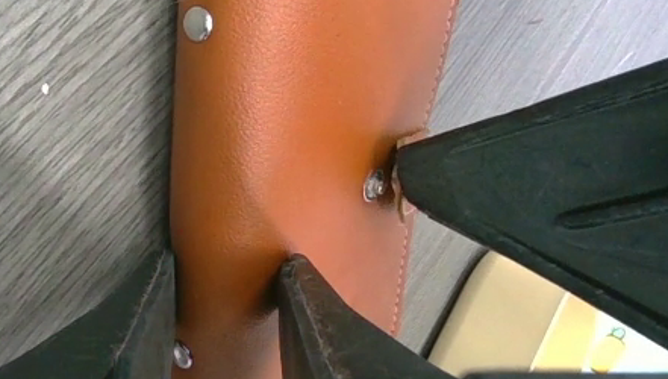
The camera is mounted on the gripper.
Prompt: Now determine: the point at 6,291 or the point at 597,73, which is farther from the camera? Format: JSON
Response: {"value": "point at 597,73"}

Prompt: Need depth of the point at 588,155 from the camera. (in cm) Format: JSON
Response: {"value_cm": 12.9}

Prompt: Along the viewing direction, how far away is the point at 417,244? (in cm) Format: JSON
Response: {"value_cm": 26.5}

